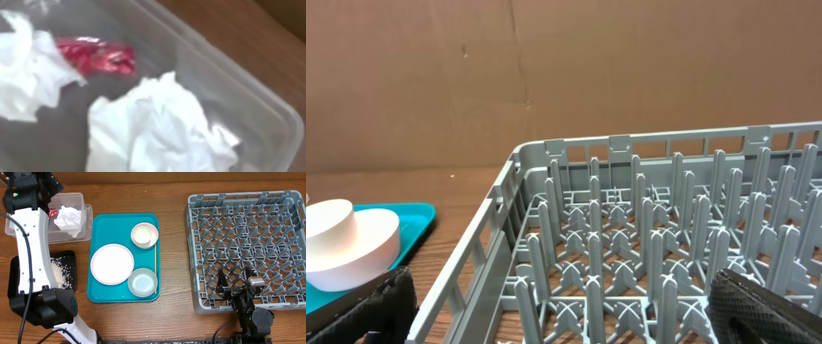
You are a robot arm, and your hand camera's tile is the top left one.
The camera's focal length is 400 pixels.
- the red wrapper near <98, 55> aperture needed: 1.5 inches.
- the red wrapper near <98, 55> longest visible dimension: 2.8 inches.
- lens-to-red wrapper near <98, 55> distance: 16.0 inches.
